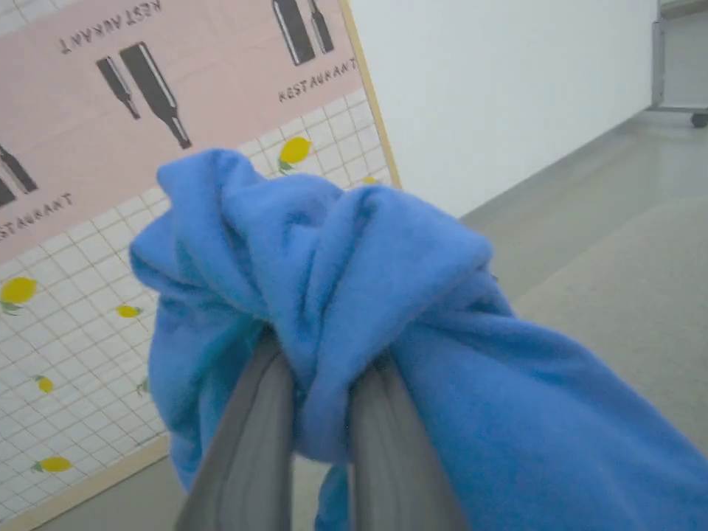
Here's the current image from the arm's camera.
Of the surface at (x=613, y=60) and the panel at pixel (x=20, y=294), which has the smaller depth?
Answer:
the panel at pixel (x=20, y=294)
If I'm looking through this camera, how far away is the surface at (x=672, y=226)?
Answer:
529 mm
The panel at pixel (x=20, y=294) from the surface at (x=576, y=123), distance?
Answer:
1663 mm
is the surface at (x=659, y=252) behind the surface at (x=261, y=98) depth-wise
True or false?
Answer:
false
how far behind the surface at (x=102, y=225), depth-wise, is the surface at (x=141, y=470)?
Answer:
260 mm
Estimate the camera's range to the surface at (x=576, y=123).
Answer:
1320 mm
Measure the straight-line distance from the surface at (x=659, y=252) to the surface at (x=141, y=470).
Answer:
1138 mm
